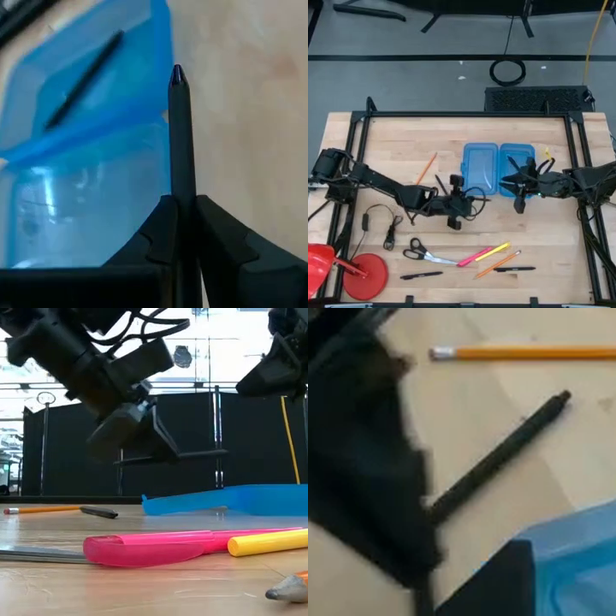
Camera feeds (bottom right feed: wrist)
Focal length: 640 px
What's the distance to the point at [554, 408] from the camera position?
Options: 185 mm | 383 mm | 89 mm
383 mm
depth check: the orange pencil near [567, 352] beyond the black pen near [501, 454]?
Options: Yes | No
Yes
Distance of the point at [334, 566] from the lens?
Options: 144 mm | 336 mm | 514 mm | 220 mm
336 mm
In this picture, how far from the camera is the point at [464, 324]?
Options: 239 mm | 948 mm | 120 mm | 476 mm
476 mm
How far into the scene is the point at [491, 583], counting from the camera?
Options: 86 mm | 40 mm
86 mm
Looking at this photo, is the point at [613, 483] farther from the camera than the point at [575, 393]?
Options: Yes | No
No
